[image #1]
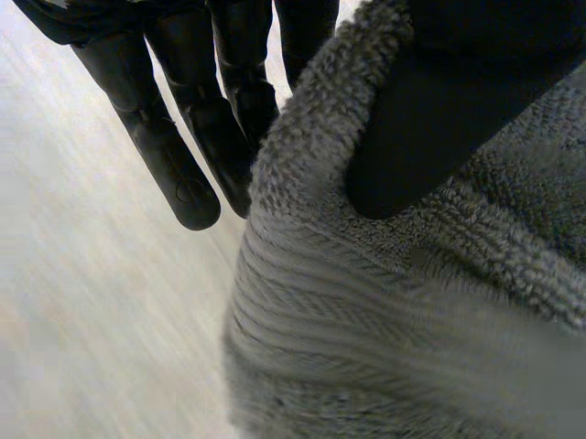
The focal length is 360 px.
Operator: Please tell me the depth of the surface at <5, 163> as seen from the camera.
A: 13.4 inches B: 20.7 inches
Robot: B
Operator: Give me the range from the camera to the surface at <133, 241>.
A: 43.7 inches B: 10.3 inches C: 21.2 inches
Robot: C
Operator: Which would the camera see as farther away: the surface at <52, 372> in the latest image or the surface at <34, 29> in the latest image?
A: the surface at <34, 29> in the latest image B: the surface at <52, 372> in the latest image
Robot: A
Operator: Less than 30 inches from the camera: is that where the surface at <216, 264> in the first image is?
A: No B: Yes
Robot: B
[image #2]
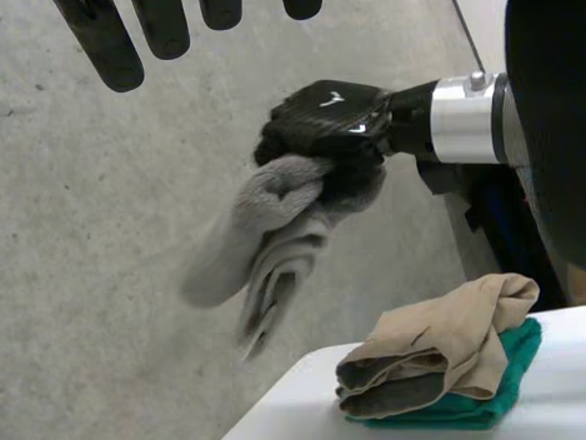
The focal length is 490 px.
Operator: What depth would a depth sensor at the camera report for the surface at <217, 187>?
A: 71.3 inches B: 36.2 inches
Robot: B
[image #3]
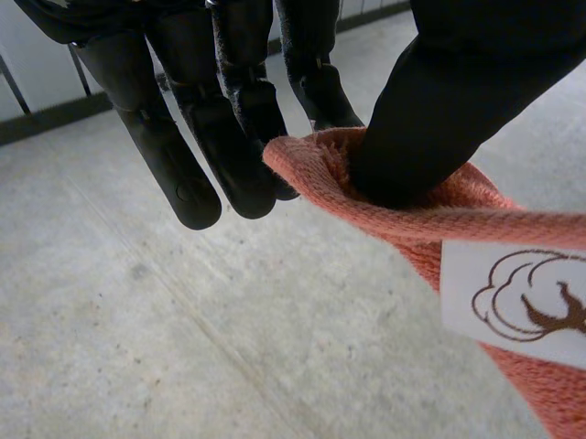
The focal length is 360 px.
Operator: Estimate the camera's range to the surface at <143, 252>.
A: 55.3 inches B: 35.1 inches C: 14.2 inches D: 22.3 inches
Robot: B
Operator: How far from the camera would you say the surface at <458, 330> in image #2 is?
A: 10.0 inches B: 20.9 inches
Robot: B
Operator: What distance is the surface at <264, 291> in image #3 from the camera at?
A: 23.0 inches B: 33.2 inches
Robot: B
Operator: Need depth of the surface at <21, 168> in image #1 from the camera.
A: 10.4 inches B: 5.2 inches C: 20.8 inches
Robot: C
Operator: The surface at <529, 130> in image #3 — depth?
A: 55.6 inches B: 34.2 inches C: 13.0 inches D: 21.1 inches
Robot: A
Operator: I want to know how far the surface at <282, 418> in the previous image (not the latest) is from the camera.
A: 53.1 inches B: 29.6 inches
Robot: B
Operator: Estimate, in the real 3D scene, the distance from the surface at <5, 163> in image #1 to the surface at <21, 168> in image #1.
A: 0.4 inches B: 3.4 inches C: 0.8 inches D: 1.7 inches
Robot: C
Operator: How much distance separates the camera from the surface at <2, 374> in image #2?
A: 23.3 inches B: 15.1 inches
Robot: A
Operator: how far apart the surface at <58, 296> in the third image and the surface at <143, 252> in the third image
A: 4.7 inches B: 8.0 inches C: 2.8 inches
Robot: B
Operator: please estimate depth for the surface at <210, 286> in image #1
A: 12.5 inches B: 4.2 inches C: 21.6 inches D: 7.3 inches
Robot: C
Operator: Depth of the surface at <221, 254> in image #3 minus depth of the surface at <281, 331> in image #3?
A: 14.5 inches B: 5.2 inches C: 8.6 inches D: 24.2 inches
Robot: B
